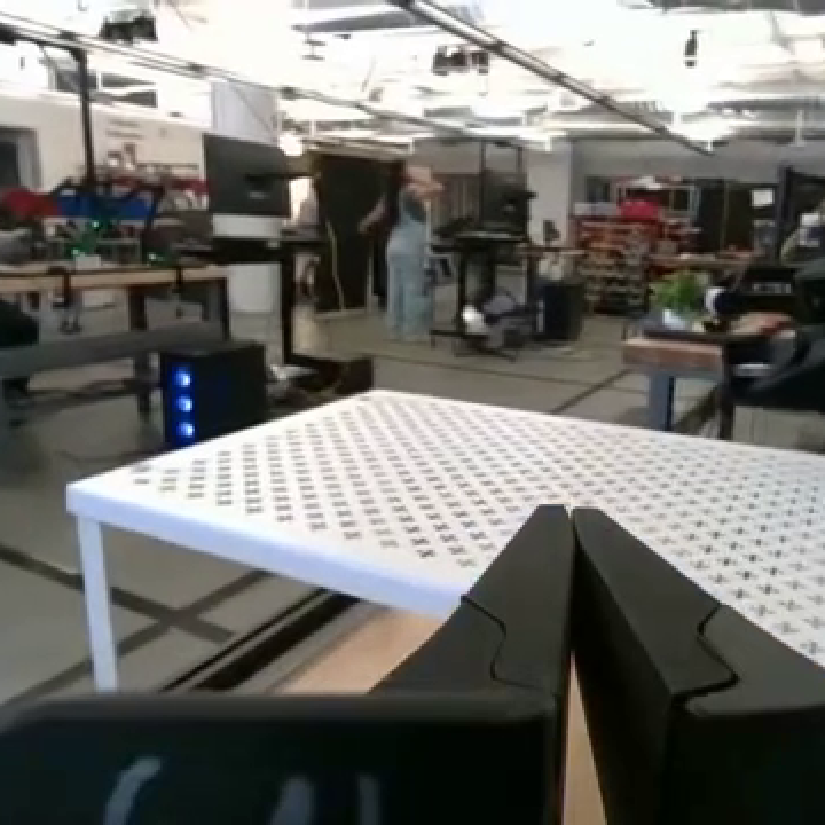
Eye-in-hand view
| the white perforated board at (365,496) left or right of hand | left |
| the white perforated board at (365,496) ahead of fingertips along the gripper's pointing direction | 18.8 cm |
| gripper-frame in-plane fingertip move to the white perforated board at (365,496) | left: 7.3 cm, down: 8.2 cm |
